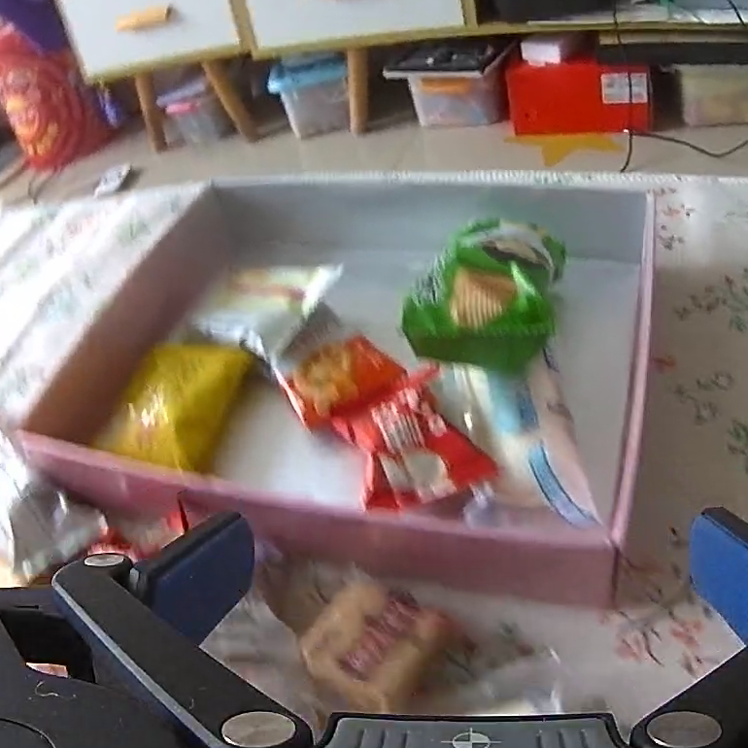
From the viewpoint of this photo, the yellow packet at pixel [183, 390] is 302 mm away.
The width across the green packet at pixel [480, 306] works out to 51 mm.
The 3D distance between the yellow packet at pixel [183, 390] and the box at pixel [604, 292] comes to 204 mm.
